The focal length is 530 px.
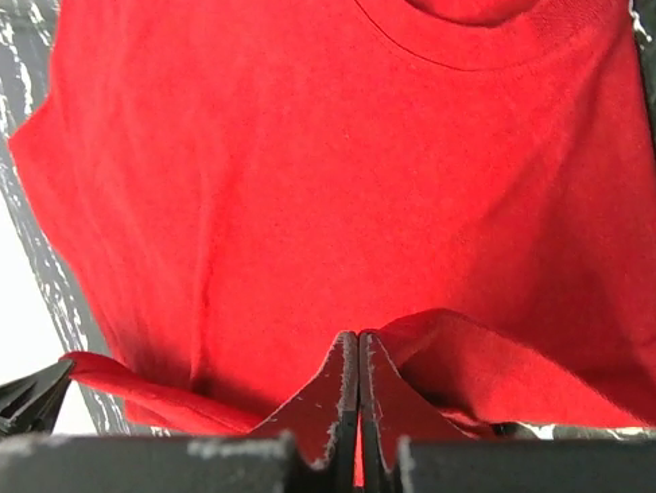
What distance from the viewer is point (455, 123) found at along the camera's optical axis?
0.252m

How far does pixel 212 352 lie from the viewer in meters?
0.460

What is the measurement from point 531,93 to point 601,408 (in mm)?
136

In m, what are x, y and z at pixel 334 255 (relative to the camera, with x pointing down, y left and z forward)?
(0.006, -0.005, 0.333)

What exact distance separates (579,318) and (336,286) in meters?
0.155

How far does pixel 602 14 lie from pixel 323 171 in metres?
0.169

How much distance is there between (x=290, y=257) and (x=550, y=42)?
211 millimetres

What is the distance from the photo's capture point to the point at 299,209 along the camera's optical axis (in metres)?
0.344

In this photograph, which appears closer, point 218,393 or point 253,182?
point 253,182

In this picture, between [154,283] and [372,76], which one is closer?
[372,76]

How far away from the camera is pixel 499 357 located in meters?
0.230

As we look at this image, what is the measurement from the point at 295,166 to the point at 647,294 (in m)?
0.211

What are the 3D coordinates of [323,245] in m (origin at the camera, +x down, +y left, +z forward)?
(0.000, 0.002, 0.338)

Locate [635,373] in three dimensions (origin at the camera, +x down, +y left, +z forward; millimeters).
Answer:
(54, -131, 213)

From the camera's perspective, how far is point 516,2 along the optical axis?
218 millimetres

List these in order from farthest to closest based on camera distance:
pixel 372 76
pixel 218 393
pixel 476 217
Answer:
pixel 218 393
pixel 372 76
pixel 476 217

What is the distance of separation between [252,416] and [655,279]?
32.1 cm

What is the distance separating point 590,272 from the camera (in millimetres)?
222

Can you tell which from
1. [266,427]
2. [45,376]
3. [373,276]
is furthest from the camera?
[45,376]

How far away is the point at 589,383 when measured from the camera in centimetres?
21.7

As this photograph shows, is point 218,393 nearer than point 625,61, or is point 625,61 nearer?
point 625,61

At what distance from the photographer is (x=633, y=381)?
0.696 ft

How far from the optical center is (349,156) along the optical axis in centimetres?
30.4
